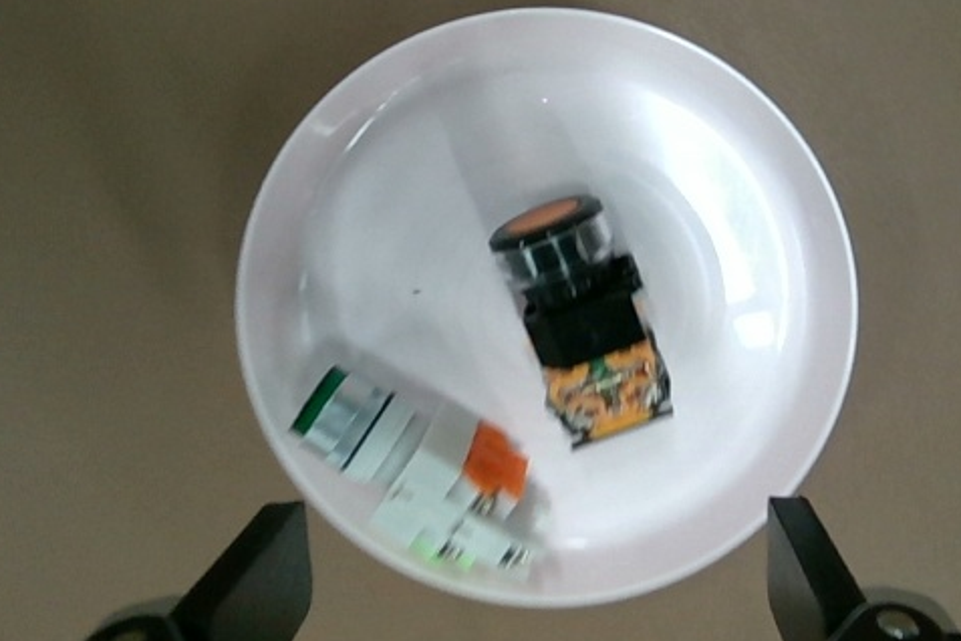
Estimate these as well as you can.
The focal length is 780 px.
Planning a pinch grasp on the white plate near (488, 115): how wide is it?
184 mm
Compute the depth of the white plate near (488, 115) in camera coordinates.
233 mm
